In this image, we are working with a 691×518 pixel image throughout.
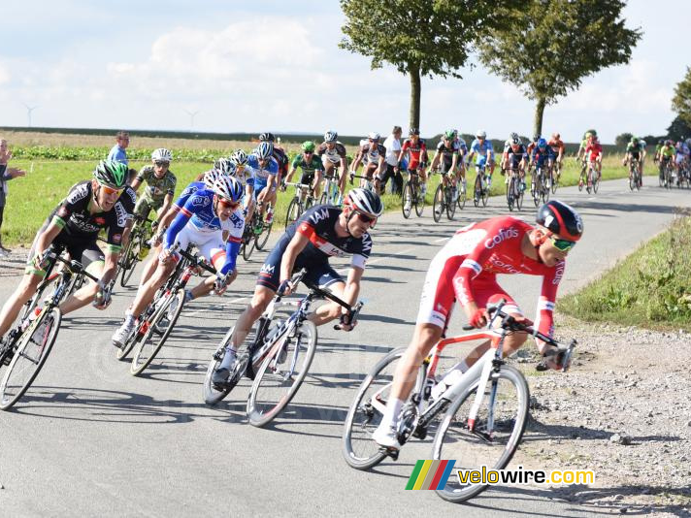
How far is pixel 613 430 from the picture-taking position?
8.00 m

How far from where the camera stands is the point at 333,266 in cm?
1669

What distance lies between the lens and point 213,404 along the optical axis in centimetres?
826

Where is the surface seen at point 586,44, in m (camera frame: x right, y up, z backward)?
(15.88, 14.16, -61.51)

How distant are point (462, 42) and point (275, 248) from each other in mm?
29840

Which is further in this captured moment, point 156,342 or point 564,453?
point 156,342

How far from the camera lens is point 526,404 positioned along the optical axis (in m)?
5.77

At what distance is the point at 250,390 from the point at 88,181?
9.35ft

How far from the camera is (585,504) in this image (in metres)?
6.30

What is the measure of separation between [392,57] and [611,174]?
22.5 m

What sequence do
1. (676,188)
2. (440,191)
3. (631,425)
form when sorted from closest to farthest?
1. (631,425)
2. (440,191)
3. (676,188)

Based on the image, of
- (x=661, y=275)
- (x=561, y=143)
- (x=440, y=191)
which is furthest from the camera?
(x=561, y=143)

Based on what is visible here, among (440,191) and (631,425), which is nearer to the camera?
(631,425)

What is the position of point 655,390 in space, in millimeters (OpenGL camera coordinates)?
(3125, -1325, -9417)

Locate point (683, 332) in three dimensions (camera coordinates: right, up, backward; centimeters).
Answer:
(450, -97, -1244)

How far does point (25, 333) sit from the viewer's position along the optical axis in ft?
26.1

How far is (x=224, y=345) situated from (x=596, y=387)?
383 cm

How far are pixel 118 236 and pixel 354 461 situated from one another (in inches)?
146

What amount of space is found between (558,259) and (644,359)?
197 inches

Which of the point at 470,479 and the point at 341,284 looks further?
the point at 341,284

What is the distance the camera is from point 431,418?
255 inches

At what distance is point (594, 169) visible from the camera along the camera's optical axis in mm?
37554

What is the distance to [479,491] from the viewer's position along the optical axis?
6082 millimetres
